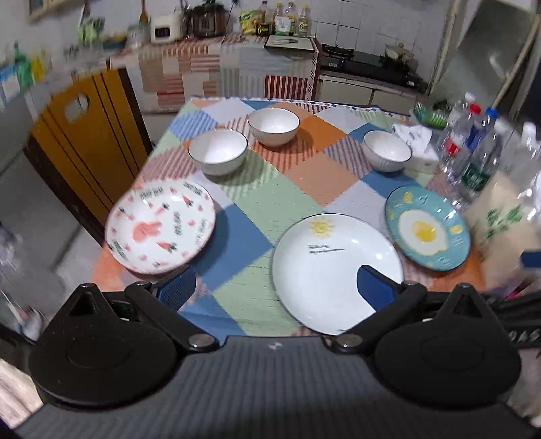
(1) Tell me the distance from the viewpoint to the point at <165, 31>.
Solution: approx. 120.2 cm
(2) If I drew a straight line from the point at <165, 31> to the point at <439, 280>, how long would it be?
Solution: approx. 180.2 cm
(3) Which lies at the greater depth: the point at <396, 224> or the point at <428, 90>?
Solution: the point at <428, 90>
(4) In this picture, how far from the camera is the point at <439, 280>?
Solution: approx. 36.3 cm
